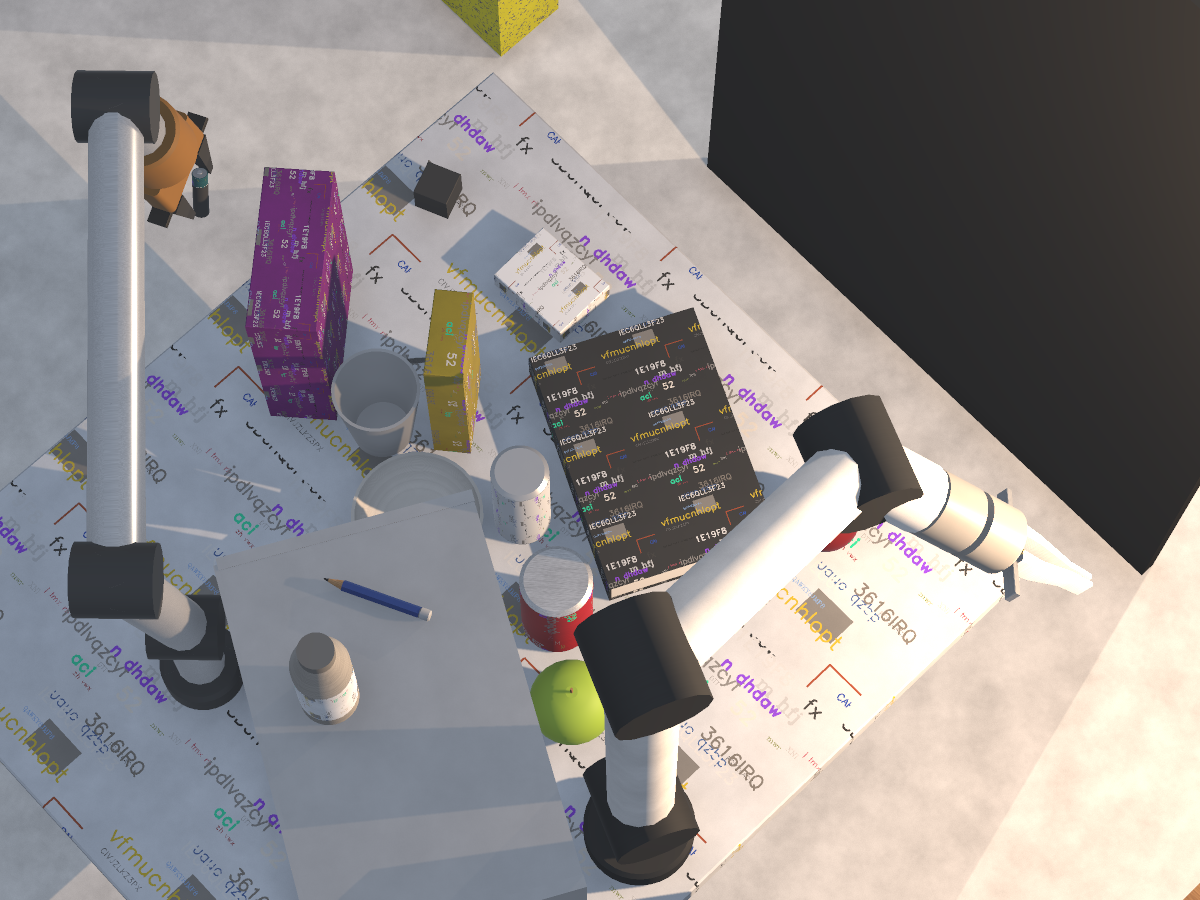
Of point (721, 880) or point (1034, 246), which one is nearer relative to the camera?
point (1034, 246)

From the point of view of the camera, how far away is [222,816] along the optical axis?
8.836 feet

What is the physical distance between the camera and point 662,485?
2765 mm

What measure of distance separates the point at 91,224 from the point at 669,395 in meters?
0.662

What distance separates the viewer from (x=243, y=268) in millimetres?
3683

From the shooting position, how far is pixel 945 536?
2361 millimetres

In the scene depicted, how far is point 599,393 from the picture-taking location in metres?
2.795

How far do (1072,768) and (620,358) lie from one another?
38.10 inches

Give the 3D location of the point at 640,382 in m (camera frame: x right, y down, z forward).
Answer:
(0.038, -0.063, 2.799)

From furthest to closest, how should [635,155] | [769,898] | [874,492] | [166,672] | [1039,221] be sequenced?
[635,155] → [769,898] → [1039,221] → [166,672] → [874,492]

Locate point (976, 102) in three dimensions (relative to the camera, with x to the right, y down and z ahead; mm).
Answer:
(379, -349, 2998)

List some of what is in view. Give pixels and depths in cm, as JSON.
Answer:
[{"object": "book", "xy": [647, 448], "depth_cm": 277.7}, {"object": "can", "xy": [555, 597], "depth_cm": 263.7}]

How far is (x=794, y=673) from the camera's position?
8.991 ft

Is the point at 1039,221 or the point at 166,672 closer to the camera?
the point at 166,672

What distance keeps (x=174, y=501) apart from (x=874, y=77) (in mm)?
892

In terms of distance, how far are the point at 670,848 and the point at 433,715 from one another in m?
0.287

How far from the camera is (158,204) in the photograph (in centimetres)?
255.9

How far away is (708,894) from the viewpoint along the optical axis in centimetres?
342.3
